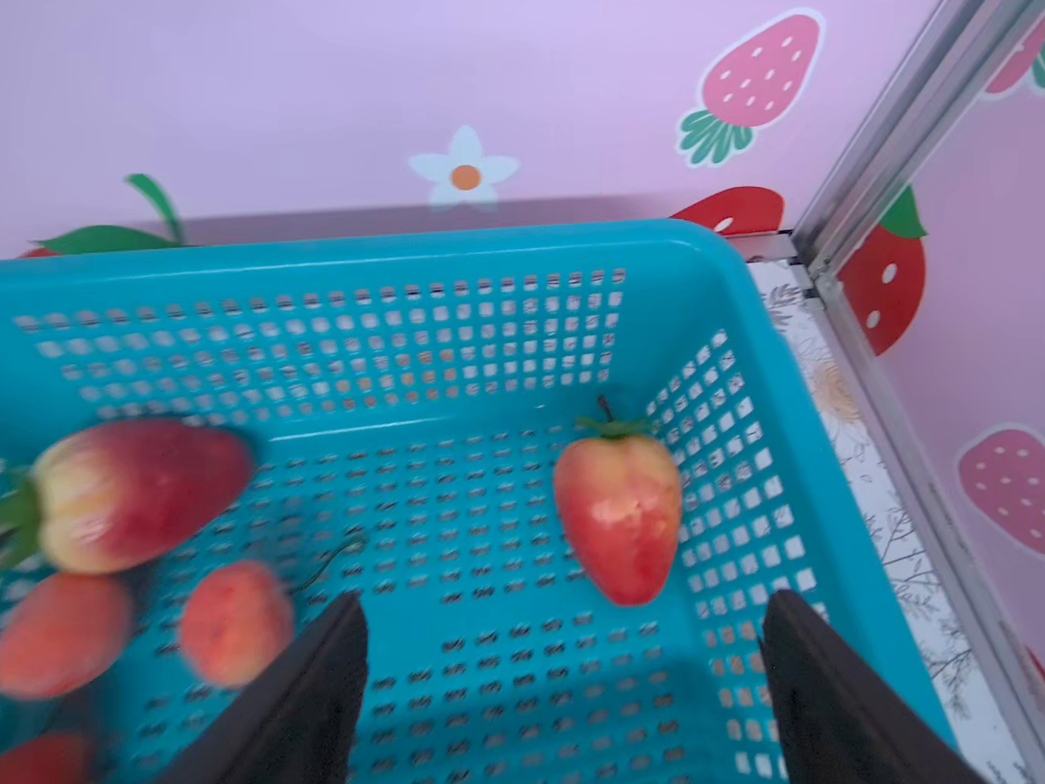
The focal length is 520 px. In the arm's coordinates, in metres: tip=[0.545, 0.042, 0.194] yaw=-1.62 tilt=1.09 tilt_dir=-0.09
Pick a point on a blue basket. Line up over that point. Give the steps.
Blue basket: at (315, 250)
Spot straight below the gripper: (529, 682)
Error right in the picture ≈ -0.097 m
Error up in the picture ≈ 0.137 m
Picture right, in the arm's axes = (cos(yaw), sin(yaw)) = (cos(-1.62), sin(-1.62)) = (-0.049, -0.999)
Picture up, in the arm's axes = (-sin(yaw), cos(yaw)) = (0.999, -0.049)
Move = error right * picture right + error up * picture up = -0.097 * (-0.049, -0.999) + 0.137 * (0.999, -0.049) = (0.142, 0.090) m
New position = tip + move = (0.545, 0.042) + (0.142, 0.090) = (0.687, 0.132) m
Length of the move = sqrt(0.142^2 + 0.090^2) = 0.168 m
Lined up before the move (within 0.02 m)? 0.168 >= 0.02, so no
